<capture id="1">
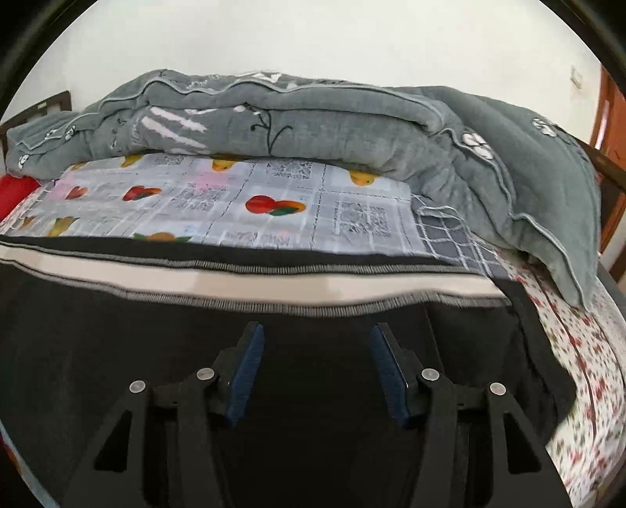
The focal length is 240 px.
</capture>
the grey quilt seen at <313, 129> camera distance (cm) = 33.1
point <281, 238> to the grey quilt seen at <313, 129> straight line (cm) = 19.5
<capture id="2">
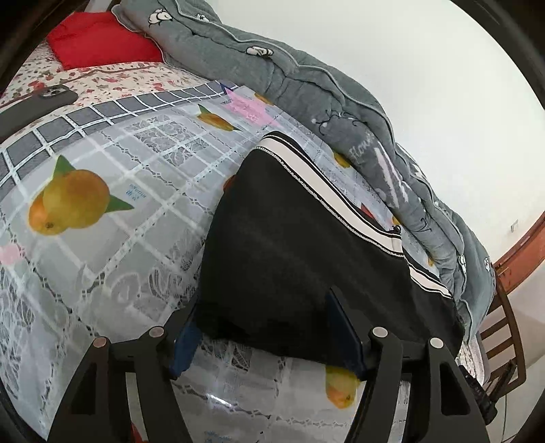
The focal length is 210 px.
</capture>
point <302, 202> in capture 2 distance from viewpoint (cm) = 20.8
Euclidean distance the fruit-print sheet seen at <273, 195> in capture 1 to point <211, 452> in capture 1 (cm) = 33.5
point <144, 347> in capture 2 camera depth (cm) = 6.1
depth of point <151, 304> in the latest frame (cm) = 9.5
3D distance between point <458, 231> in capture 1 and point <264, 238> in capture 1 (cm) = 27.7
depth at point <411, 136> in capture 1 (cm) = 31.5
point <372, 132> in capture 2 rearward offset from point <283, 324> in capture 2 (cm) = 34.3
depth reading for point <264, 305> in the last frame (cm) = 11.3
